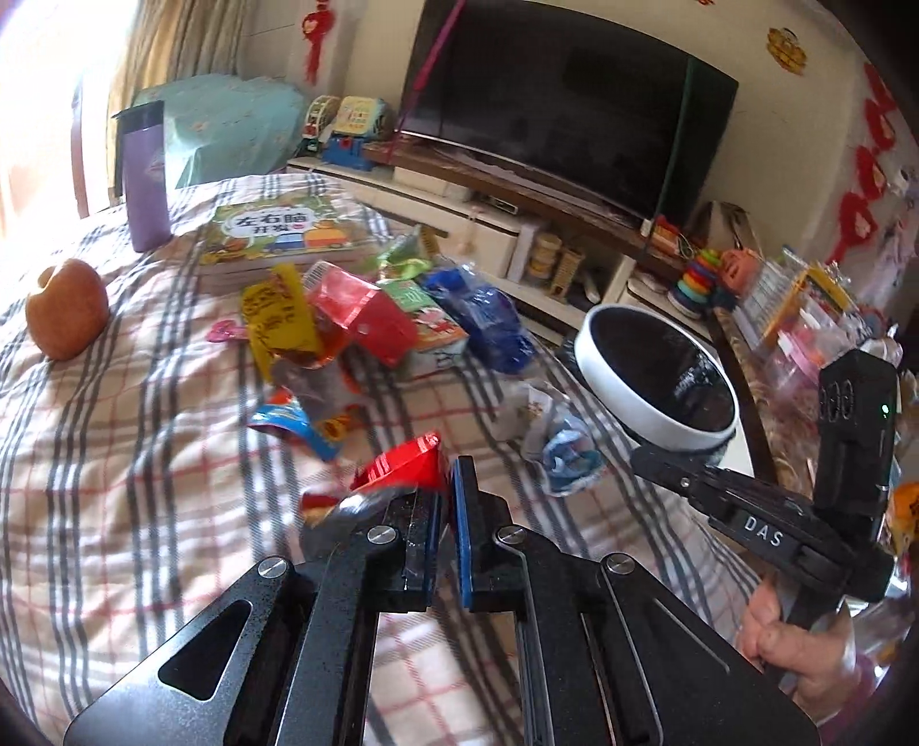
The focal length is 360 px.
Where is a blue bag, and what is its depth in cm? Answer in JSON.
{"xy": [489, 321], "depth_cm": 26.1}
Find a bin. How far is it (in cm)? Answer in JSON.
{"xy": [598, 356], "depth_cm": 28.9}
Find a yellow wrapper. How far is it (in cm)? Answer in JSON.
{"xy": [279, 321], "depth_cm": 19.1}
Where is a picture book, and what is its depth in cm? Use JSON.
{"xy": [282, 229], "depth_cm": 33.6}
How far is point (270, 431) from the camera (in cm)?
19.3
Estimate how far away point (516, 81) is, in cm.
93.3
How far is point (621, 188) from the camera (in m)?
0.996
